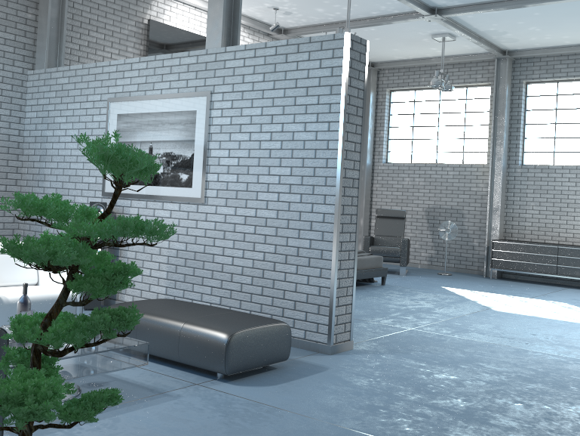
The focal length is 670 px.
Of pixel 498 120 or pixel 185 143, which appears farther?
pixel 498 120

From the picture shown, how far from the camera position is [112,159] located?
6.08ft

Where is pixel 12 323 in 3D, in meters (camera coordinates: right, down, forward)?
(-0.78, 0.30, 1.95)

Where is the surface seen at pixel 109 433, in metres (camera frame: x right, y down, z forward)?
(-0.87, 1.04, 3.34)

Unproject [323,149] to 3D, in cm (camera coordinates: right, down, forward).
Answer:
(26, -54, 526)

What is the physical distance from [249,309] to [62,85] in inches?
141

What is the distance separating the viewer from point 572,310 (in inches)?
322

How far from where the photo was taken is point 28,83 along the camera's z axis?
7924 millimetres

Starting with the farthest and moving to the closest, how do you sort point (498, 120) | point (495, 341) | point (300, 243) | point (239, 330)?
point (498, 120) > point (495, 341) > point (300, 243) > point (239, 330)

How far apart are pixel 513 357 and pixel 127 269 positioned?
426cm

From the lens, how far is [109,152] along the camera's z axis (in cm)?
185

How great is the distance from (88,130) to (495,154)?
23.9 feet

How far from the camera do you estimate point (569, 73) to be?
1105cm

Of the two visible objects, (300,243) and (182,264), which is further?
(182,264)

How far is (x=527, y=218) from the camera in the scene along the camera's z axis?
11.5m

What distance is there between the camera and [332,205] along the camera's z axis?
5.20 m

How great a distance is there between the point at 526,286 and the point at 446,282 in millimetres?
1358

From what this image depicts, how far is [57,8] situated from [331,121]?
442 cm

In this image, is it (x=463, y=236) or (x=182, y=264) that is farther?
(x=463, y=236)

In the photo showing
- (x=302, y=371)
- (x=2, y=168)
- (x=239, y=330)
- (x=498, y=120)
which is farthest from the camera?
(x=498, y=120)

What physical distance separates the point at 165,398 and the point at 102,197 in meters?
3.53

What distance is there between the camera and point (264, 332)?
4.51 meters

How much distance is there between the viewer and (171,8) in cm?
952
